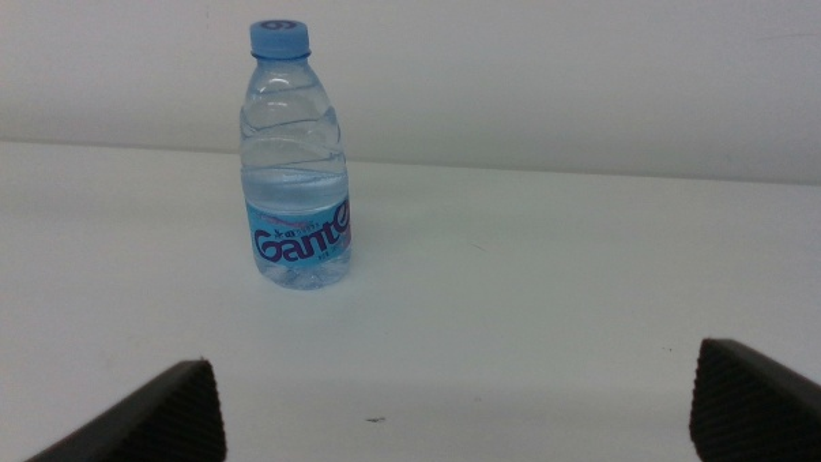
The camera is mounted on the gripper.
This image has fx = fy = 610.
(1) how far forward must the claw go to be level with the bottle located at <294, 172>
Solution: 260 millimeters
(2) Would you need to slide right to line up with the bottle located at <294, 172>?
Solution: no
